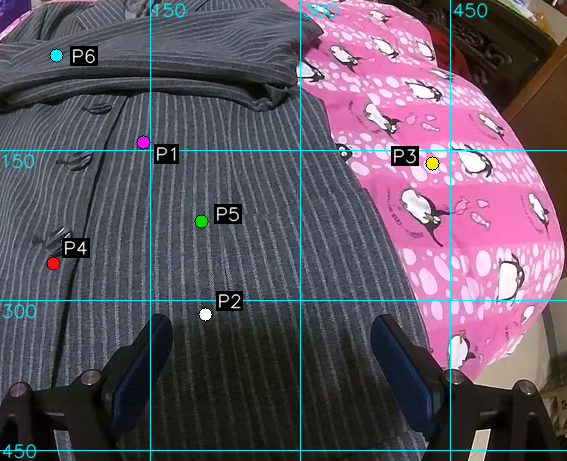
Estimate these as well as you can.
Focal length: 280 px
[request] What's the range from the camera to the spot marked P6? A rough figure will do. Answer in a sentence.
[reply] The depth is 0.22 metres.
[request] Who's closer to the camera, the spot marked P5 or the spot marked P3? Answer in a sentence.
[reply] The spot marked P5 is the nearer one.
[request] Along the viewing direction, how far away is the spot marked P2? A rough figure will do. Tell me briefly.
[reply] 0.14 metres or so.
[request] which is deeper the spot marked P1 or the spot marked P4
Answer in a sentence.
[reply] The spot marked P1 sits farther back.
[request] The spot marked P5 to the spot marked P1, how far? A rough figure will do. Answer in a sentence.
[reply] I get 0.09 metres.
